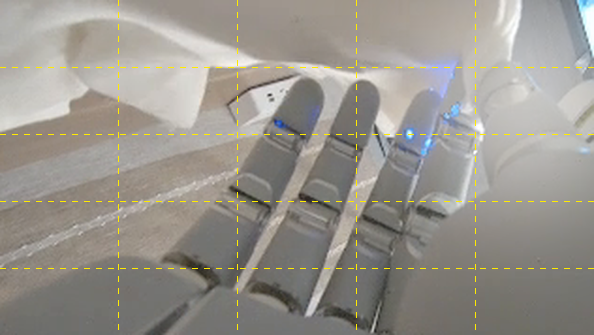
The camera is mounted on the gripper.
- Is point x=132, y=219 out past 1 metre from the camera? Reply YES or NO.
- NO
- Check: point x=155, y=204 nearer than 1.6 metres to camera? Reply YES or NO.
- YES
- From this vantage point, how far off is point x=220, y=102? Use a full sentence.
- Relative to the camera, point x=220, y=102 sits at a depth of 0.841 metres.
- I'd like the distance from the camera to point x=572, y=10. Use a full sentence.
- Looking through the camera, point x=572, y=10 is about 1.564 metres away.
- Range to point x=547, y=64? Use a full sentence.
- Along the camera's viewing axis, point x=547, y=64 is 1.688 metres out.
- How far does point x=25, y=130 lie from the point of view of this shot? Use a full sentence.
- The camera is separated from point x=25, y=130 by 0.516 metres.
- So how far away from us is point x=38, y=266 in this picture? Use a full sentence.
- From the lens, point x=38, y=266 is about 0.606 metres away.
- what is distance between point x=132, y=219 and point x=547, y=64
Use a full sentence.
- A straight line from point x=132, y=219 to point x=547, y=64 would be 1.734 metres long.
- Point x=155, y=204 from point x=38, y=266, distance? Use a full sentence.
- The estimated distance from point x=38, y=266 to point x=155, y=204 is 0.169 metres.
